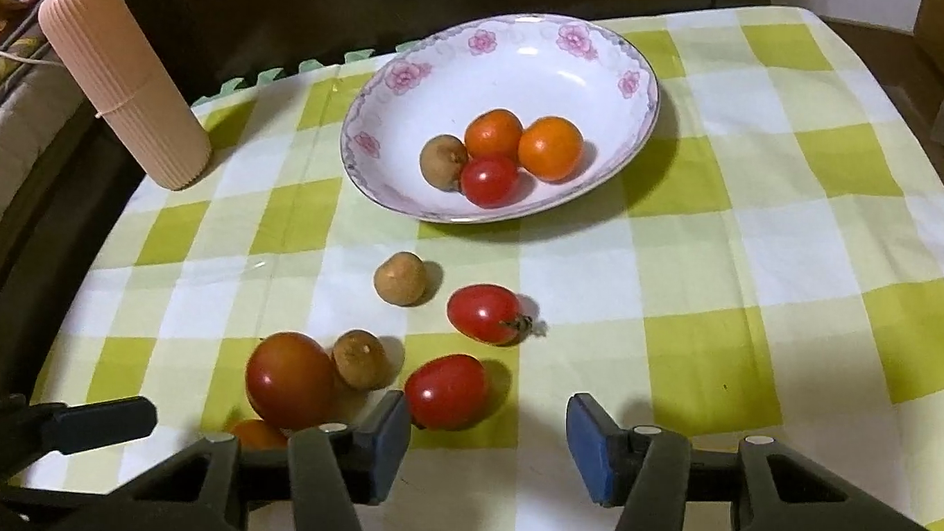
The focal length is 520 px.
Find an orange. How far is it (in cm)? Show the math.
Position in the image: (549, 148)
Edges: (536, 177), (565, 119)
Span in pixels = sqrt((565 - 536)^2 + (177 - 119)^2) = 65 px
Actual span: about 3.3 cm
Distance = focal length * actual span / span in pixels = 520 * 3.3 / 65 = 26.4 cm
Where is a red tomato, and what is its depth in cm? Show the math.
Position in the image: (445, 392)
Edges: (438, 358), (456, 429)
Span in pixels = sqrt((456 - 438)^2 + (429 - 358)^2) = 73 px
Actual span: about 3.0 cm
Distance = focal length * actual span / span in pixels = 520 * 3.0 / 73 = 21.4 cm
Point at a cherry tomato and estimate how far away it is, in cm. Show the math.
Position in the image: (487, 314)
Edges: (449, 300), (530, 327)
Span in pixels = sqrt((530 - 449)^2 + (327 - 300)^2) = 85 px
Actual span: about 3.9 cm
Distance = focal length * actual span / span in pixels = 520 * 3.9 / 85 = 23.9 cm
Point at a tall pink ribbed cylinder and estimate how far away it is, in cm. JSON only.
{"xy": [87, 23], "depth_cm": 21.8}
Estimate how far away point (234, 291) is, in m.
0.281
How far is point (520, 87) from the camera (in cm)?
31.6
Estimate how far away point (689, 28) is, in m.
0.321
